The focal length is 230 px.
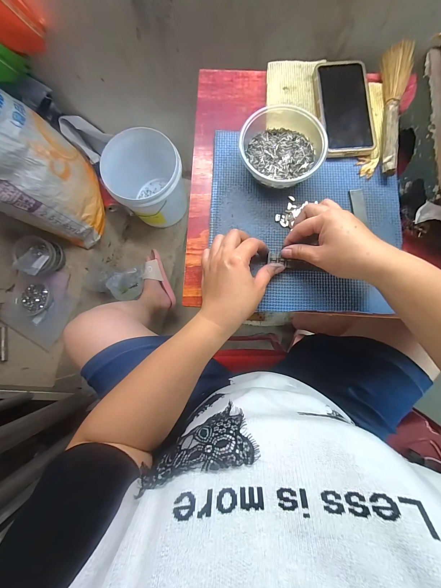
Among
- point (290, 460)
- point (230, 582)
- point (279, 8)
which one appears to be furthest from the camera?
point (279, 8)

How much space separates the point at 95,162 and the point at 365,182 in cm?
82.7

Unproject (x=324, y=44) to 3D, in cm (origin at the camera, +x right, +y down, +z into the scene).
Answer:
(21.6, -52.0, 48.1)

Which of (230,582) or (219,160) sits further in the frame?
(219,160)

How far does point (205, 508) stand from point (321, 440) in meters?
0.105

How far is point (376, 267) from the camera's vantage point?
23.5cm

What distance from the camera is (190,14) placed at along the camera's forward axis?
0.482 metres

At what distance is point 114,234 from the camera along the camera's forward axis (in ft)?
3.307

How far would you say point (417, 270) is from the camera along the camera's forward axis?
225mm

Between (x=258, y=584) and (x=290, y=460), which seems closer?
(x=258, y=584)

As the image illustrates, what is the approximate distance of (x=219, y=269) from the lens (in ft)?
0.905

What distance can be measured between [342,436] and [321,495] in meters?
0.047

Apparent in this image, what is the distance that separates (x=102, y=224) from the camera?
84.3 cm

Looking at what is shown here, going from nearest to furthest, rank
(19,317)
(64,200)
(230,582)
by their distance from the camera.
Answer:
(230,582), (64,200), (19,317)

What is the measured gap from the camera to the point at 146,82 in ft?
2.118

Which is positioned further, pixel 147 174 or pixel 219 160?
pixel 147 174

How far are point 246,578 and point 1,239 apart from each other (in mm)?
1145

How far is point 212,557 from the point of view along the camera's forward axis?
5.60 inches

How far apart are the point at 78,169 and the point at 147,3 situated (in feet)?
1.443

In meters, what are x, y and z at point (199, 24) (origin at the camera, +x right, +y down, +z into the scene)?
(-0.044, -0.576, 0.494)

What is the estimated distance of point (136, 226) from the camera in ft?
3.400

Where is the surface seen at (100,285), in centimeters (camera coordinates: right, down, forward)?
(-48.5, -3.3, 93.5)

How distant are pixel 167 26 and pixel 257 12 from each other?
7.82 inches
